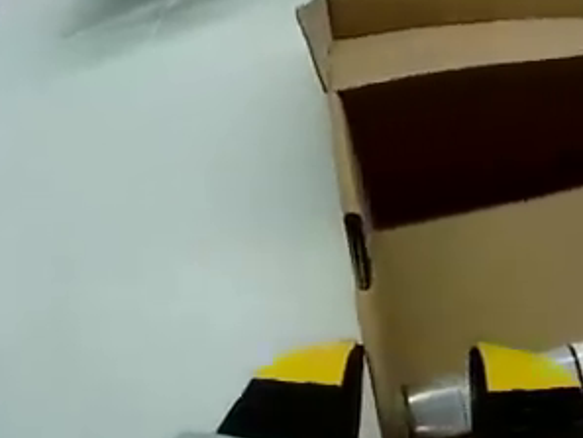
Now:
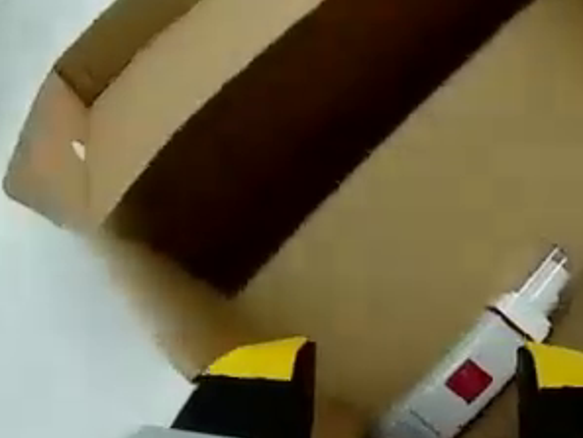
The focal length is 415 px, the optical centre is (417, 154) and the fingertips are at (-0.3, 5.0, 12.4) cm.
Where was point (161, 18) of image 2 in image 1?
[418, 19]
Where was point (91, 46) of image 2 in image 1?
[357, 0]
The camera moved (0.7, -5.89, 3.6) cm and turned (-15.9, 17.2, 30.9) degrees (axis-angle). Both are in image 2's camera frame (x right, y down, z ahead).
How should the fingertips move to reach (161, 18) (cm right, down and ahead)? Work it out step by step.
Same point in image 1: (418, 19)
Lens distortion: too large to triangulate
Depth by eye ≈ 21.9 cm
Right of the camera ≈ -16.4 cm
Down from the camera ≈ -8.7 cm
From the fingertips = (right, down, depth) − fingertips = (-16.4, -8.7, 21.9) − (-0.3, 5.0, 12.4) = (-16.1, -13.7, 9.5) cm
Would the fingertips close on that exact spot? no
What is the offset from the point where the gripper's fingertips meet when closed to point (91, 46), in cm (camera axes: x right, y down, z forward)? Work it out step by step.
Same point in image 1: (357, 0)
Lens distortion: too large to triangulate
Depth by eye ≈ 19.2 cm
Right of the camera ≈ -20.3 cm
Down from the camera ≈ -6.8 cm
From the fingertips = (right, down, depth) − fingertips = (-20.3, -6.8, 19.2) − (-0.3, 5.0, 12.4) = (-20.0, -11.8, 6.8) cm
Would the fingertips close on that exact spot? no
